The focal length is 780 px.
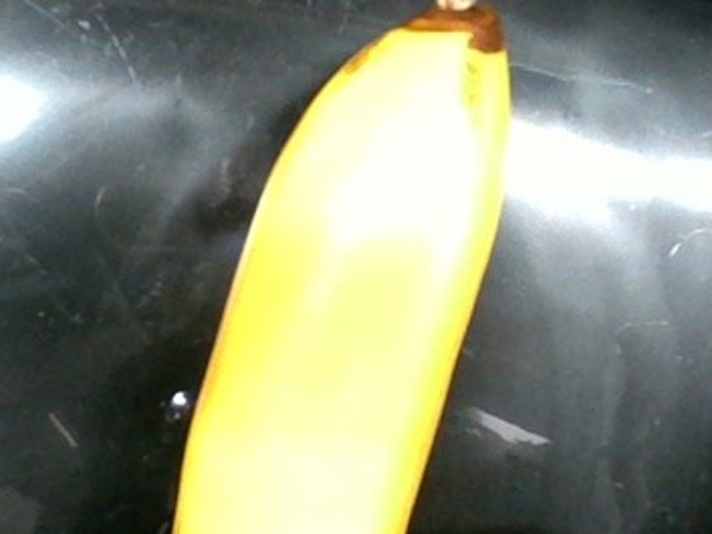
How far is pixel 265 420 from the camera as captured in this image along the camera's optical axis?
0.111 metres

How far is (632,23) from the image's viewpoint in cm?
15.4

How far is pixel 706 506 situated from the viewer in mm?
162

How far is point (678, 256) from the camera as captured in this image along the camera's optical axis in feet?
0.519

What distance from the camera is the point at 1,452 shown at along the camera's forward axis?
149 mm

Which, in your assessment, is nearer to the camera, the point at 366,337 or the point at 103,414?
the point at 366,337

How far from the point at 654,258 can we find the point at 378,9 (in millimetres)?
73

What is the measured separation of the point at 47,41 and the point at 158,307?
0.177 ft

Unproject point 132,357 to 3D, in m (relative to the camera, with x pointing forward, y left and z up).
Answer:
(0.150, 0.044, -0.018)

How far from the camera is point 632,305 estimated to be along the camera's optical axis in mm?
158

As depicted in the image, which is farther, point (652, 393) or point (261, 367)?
point (652, 393)

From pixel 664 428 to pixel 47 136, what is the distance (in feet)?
0.443

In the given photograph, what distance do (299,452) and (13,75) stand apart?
9.1 centimetres

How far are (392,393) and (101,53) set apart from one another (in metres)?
0.086

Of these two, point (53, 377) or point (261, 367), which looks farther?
point (53, 377)

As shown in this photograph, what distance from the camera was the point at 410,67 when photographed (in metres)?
0.114

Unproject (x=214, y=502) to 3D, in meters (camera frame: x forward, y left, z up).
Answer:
(0.113, 0.021, -0.035)

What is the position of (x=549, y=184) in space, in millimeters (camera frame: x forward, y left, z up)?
(155, -38, 16)

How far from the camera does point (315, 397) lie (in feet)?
0.362

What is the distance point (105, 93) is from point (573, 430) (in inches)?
4.45

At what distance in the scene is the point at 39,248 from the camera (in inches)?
5.80
